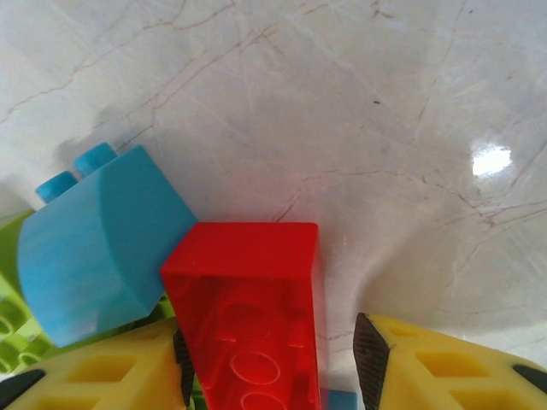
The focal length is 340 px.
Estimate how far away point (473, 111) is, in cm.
6.5
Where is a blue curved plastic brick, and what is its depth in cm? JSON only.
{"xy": [96, 247], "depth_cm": 6.4}
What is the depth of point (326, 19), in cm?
6.2
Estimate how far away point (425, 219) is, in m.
0.077
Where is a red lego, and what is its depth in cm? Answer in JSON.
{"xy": [244, 282], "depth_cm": 7.1}
